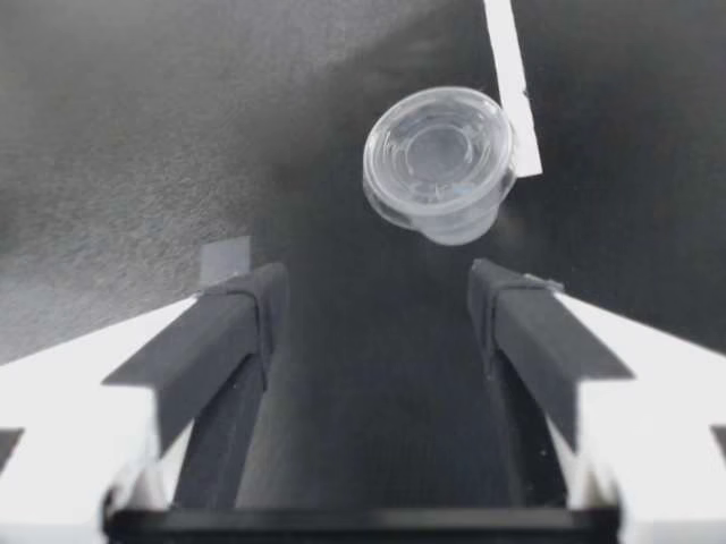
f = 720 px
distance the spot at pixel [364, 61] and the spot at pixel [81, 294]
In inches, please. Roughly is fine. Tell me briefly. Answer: ~5 inches
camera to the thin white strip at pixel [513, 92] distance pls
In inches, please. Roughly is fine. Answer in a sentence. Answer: The depth is 10 inches.
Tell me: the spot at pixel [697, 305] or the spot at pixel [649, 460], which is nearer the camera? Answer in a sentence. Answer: That would be the spot at pixel [649, 460].
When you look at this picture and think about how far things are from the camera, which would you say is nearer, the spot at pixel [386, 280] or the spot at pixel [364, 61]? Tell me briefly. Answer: The spot at pixel [386, 280], it seems.
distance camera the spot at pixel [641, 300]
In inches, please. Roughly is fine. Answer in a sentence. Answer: I'd say 8 inches.
